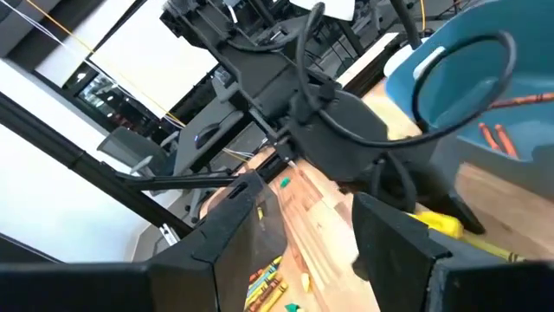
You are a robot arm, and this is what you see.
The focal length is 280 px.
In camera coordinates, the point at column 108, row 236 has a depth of 299.3 centimeters.
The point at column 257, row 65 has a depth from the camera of 28.4 centimeters.
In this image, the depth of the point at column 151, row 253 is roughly 303.9 centimeters.
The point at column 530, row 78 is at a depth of 34.5 centimeters.
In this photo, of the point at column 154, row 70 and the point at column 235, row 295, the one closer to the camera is the point at column 235, row 295.
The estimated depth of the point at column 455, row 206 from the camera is 28.6 centimeters.
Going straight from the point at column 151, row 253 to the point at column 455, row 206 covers 334.2 centimeters.
